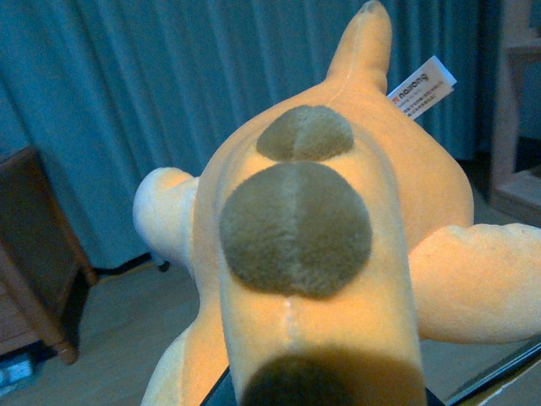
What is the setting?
A room with a curtain and wooden furniture

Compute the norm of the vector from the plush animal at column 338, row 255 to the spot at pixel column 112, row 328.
104.3 cm.

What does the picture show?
A yellow-orange plush toy with dark grey-green patches is seen close up, in front of a blue-green curtain.

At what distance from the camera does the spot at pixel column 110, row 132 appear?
99.0 cm.

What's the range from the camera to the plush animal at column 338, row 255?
5.9 cm.

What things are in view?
A plush toy with a white tag, a blue-green curtain, and wooden furniture on the left.

